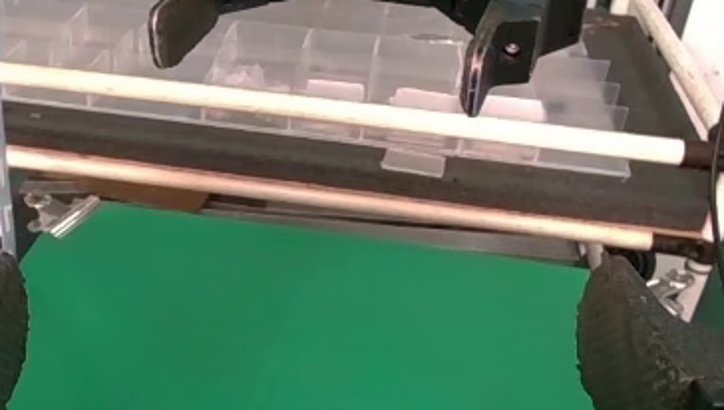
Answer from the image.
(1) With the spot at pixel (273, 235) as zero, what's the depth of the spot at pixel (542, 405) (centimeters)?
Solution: around -16.1 cm
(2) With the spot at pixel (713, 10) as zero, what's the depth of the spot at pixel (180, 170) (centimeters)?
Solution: around -86.6 cm
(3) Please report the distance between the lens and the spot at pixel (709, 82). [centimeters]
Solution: around 119.7 cm
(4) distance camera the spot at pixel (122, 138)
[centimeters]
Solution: around 112.4 cm
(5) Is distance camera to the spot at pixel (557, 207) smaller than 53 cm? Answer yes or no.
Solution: no
